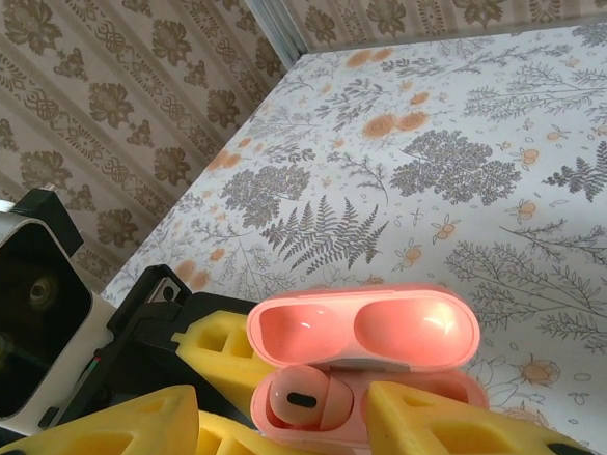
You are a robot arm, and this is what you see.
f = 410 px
(1) Toward which side edge of the image should the salmon-pink charging case at <405, 334> be moved to line up with the gripper?
Solution: left
(2) Compared with the salmon-pink charging case at <405, 334>, which side is the earbud on in the image, left or right?
Solution: left
